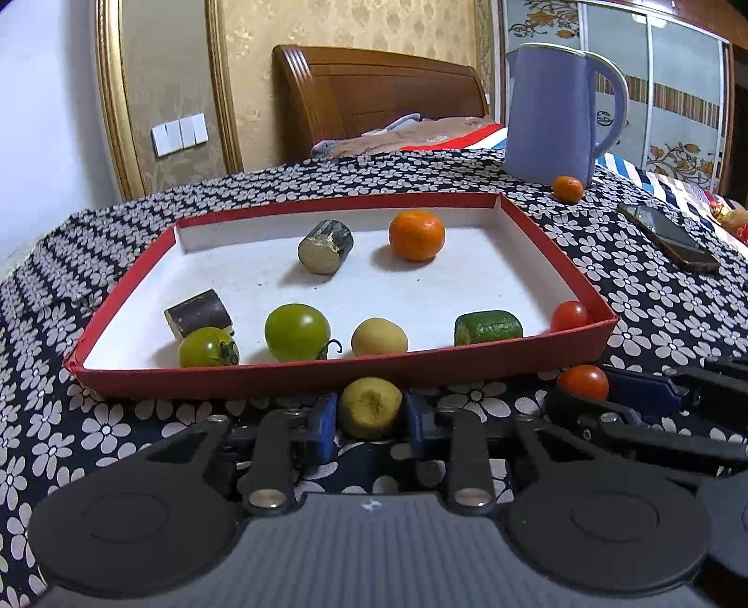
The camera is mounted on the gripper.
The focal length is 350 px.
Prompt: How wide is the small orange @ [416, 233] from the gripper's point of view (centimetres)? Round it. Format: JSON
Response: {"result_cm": 4}

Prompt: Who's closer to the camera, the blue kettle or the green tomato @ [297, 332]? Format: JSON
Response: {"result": "green tomato"}

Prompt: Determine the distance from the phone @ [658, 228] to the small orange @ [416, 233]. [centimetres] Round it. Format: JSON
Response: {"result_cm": 33}

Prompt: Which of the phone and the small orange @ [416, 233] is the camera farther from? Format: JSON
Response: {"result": "phone"}

